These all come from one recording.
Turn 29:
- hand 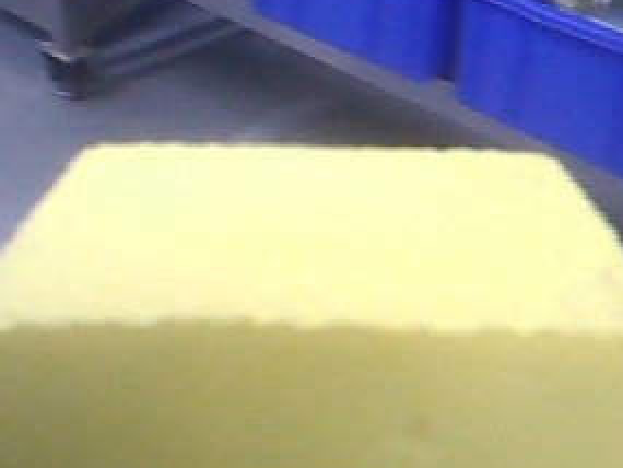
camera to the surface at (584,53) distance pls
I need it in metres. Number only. 1.16
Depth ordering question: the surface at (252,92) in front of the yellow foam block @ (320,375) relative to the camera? no
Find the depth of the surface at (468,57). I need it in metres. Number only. 1.26
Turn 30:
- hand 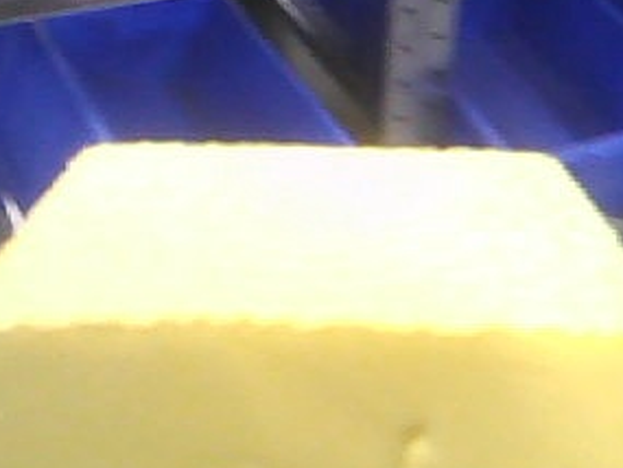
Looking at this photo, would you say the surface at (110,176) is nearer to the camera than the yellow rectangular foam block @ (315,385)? no
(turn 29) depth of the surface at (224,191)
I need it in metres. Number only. 0.10
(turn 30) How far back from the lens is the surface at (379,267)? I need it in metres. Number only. 0.09
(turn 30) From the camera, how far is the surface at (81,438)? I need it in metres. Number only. 0.08
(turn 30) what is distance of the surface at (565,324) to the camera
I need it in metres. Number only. 0.08
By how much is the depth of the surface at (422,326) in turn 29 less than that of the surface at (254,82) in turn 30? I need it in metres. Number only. 1.34
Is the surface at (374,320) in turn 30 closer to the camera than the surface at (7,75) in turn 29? yes
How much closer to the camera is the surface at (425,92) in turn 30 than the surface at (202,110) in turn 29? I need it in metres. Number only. 0.98
